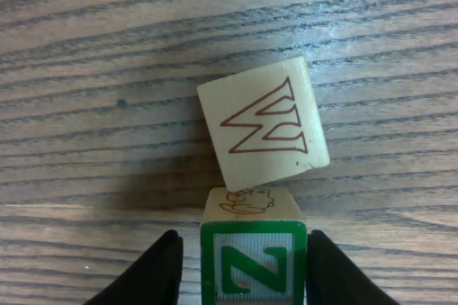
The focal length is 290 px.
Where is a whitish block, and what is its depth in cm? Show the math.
Position in the image: (259, 103)
Edge pixels: (249, 70), (280, 178)
Size in pixels = sqrt((280 - 249)^2 + (178 - 70)^2) = 112 px
Real size ≈ 3.0 cm
Distance from the camera = focal length * real size / size in pixels = 290 * 3.0 / 112 = 7.8 cm
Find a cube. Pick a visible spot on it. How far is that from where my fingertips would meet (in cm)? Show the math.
Where the fingertips would meet: pixel (236, 247), depth ≈ 9.5 cm
Cube: pixel (253, 228), depth ≈ 7.8 cm
Ahead = object depth - fingertip depth = 7.8 - 9.5 = -1.7 cm
Right of the fingertips ≈ 0.5 cm
Down from the fingertips ≈ -1.1 cm
Distance = sqrt(ahead^2 + right^2 + down^2) = sqrt((-1.7)^2 + 0.5^2 + (-1.1)^2) = 2.1 cm
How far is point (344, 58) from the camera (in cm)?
10.3
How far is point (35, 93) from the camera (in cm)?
10.5
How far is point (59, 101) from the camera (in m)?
0.106
